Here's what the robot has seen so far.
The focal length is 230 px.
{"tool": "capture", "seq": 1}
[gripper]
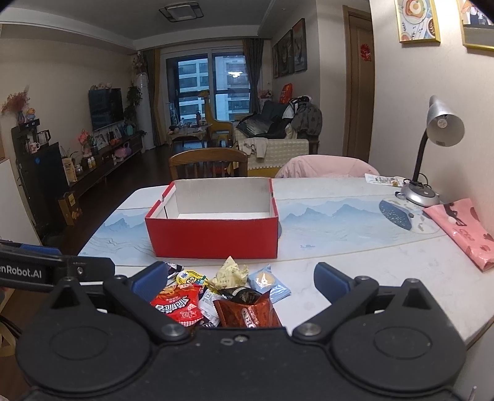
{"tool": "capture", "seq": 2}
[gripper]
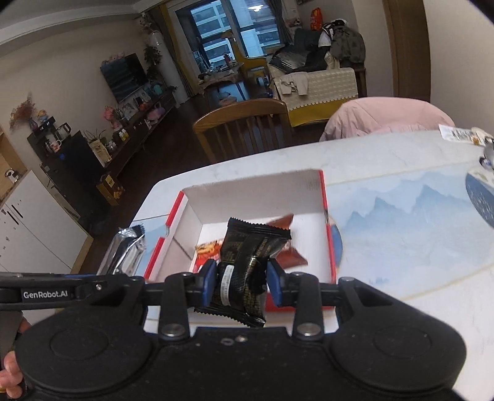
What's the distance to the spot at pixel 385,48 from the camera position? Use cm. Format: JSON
{"estimate_cm": 138.2}
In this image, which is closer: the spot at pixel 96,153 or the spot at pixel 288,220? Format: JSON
{"estimate": "spot at pixel 288,220"}
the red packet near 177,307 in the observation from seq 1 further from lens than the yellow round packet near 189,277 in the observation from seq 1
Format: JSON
{"estimate": false}
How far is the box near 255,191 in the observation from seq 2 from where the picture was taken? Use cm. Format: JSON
{"estimate_cm": 43.4}
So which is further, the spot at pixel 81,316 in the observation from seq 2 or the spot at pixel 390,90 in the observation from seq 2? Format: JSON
{"estimate": "spot at pixel 390,90 in the observation from seq 2"}
